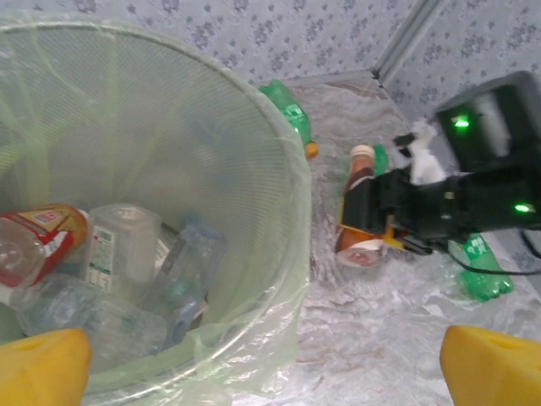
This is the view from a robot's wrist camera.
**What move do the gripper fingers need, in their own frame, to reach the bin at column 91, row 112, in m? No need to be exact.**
0.15 m to the left, then 0.02 m up, then 0.25 m forward

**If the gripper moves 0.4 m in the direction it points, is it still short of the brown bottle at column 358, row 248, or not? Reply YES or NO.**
NO

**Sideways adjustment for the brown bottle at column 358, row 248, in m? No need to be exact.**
0.11 m to the right

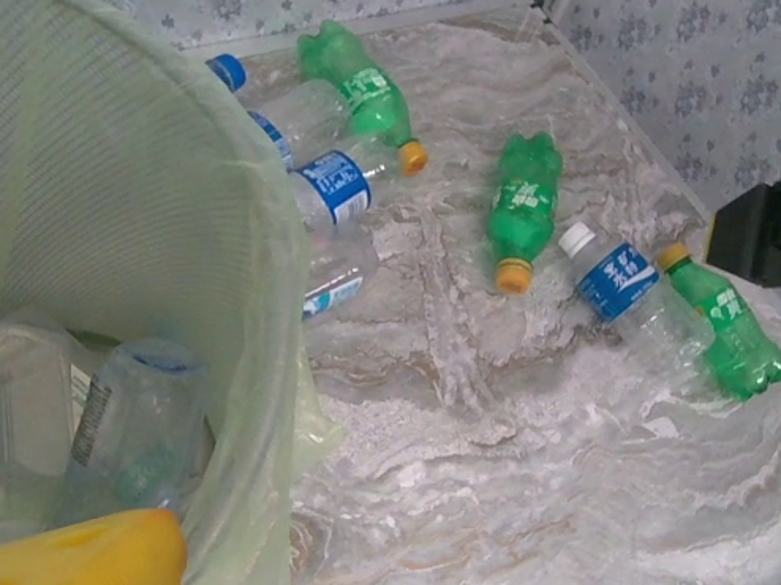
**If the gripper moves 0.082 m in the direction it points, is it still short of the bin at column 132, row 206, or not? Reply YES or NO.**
YES

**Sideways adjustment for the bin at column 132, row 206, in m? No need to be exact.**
0.16 m to the left

